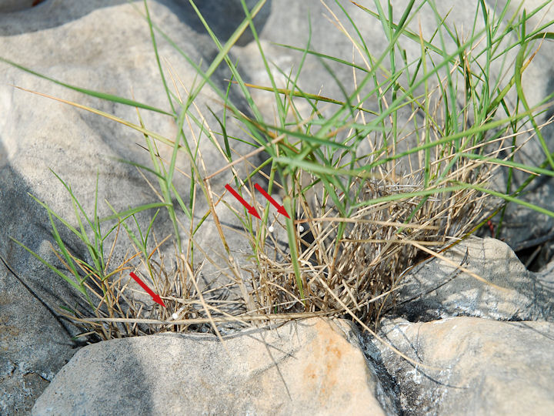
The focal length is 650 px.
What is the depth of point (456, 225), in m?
0.494
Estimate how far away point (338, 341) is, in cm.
40.9
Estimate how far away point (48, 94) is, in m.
0.538
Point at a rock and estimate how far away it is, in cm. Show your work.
Pixel: (220, 374)
Opposite edges: (51, 383), (371, 370)
Span in pixels = √((371 - 51)² + (383 - 370)²) = 320 px
True span ≈ 20.0 cm
Depth = focal length × true span / span in pixels = 650 × 20.0 / 320 = 40.6 cm
